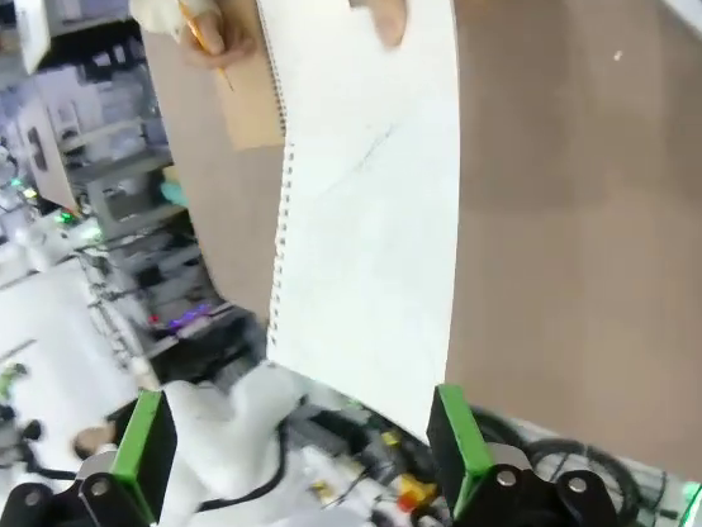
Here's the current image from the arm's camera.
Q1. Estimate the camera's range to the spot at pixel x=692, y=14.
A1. 211 millimetres from the camera.

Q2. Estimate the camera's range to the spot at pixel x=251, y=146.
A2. 620 millimetres from the camera.

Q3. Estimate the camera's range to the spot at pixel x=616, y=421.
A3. 388 millimetres from the camera.

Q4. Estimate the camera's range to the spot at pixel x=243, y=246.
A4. 760 millimetres from the camera.

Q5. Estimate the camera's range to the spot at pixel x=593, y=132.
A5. 308 millimetres from the camera.

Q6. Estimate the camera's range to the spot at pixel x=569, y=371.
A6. 411 millimetres from the camera.

